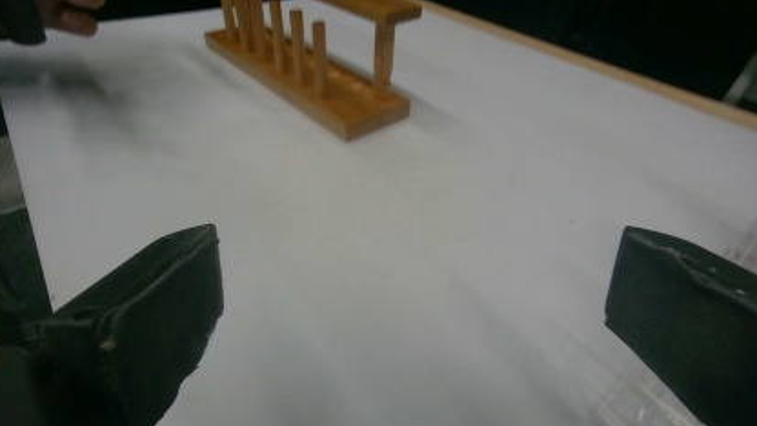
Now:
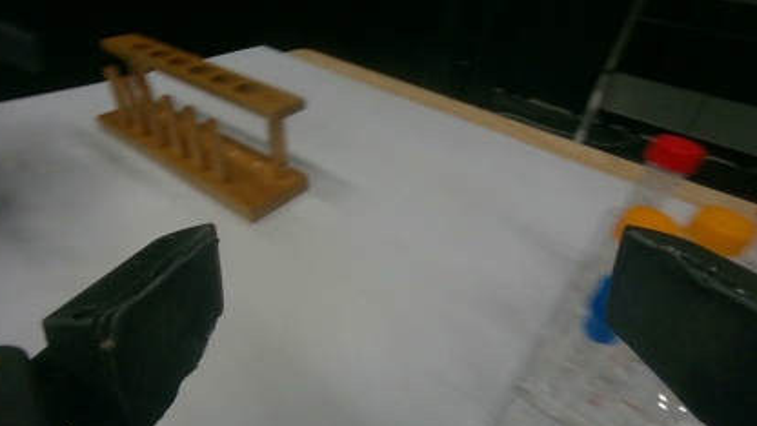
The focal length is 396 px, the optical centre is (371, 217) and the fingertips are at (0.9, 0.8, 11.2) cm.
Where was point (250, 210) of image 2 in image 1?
[345, 126]
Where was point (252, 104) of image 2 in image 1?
[359, 5]
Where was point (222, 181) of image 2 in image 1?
[320, 96]
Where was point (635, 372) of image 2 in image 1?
out of view
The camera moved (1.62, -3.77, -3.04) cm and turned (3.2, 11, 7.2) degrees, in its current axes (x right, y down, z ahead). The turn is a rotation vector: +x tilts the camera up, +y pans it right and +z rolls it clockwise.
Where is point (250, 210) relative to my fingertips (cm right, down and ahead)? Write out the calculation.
In image 1: (345, 126)
Lens distortion: small
Without the rotation = (345, 126) rotated by (-3.2, -11, -7.2) degrees = (257, 155)
Disparity in y = 155 - 210 = -55 px
Pixels from centre = 155 - 217 = -62 px
Depth = (focal length × move down - pixels from centre × move ahead) / disparity = (396 × (-3.77) - (-62) × (-3.04)) / (-55) = (-1492.92 - 188.48) / (-55) = -1681.4 / (-55) = 30.6 cm
Right of the camera = (x - centre x) × depth / focal length = (250 - 371) × 30.6 / 396 = -9.4 cm
Down from the camera = (y - centre y) × depth / focal length = (210 - 217) × 30.6 / 396 = -0.5 cm
From the fingertips = (right, down, depth) - fingertips = (-9.4, -0.5, 30.6) - (0.9, 0.8, 11.2) = (-10.3, -1.3, 19.4) cm
Between the fingers? no
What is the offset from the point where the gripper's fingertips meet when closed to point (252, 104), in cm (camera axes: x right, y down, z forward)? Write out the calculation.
In image 1: (359, 5)
Lens distortion: small
Without the rotation = (359, 5) rotated by (-3.2, -11, -7.2) degrees = (258, 35)
Disparity in y = 35 - 104 = -69 px
Pixels from centre = 35 - 217 = -182 px
Depth = (focal length × move down - pixels from centre × move ahead) / disparity = (396 × (-3.77) - (-182) × (-3.04)) / (-69) = (-1492.92 - 553.28) / (-69) = -2046.2 / (-69) = 29.7 cm
Right of the camera = (x - centre x) × depth / focal length = (252 - 371) × 29.7 / 396 = -8.9 cm
Down from the camera = (y - centre y) × depth / focal length = (104 - 217) × 29.7 / 396 = -8.5 cm
From the fingertips = (right, down, depth) - fingertips = (-8.9, -8.5, 29.7) - (0.9, 0.8, 11.2) = (-9.8, -9.3, 18.5) cm
Between the fingers? no
